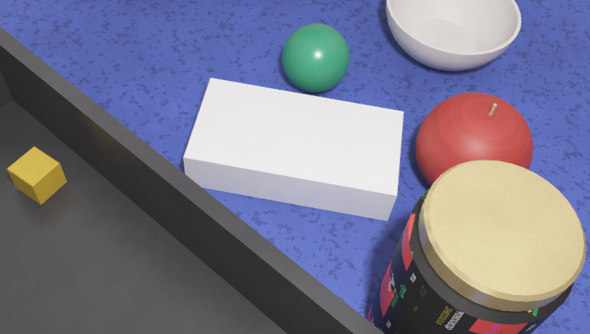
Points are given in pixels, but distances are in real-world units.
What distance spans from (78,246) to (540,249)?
300mm

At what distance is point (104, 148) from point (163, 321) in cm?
12.3

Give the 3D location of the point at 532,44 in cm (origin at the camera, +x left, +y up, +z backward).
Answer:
(-22.7, 11.7, -59.4)

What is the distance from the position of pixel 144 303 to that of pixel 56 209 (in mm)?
99

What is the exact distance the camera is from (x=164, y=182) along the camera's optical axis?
0.386 metres

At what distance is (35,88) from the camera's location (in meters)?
0.443

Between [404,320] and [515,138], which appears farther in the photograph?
[515,138]

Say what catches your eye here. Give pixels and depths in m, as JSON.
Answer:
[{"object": "ball", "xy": [316, 58], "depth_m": 0.492}, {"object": "jar", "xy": [481, 255], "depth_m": 0.281}, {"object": "box", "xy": [296, 149], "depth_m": 0.453}, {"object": "cube", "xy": [37, 175], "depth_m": 0.432}]

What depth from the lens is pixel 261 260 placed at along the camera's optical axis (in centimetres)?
35.8

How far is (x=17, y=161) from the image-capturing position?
43.8 centimetres

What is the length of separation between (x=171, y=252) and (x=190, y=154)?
0.070 m

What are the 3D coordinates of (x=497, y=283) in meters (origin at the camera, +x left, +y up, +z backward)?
(-0.089, -0.051, -0.273)

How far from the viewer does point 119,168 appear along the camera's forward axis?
0.429m

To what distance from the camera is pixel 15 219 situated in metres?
0.439

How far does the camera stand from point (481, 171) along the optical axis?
0.309 meters

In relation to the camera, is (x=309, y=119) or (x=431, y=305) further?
(x=309, y=119)

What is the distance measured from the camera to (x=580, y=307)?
1.433 feet

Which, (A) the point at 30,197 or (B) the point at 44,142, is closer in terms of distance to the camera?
(A) the point at 30,197
